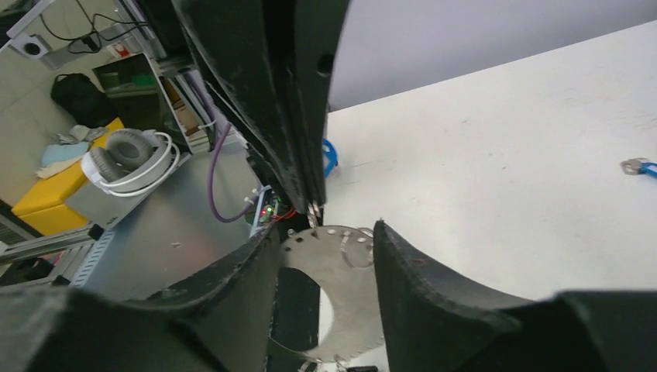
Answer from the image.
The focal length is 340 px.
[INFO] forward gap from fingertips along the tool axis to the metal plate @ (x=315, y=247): 6 mm.
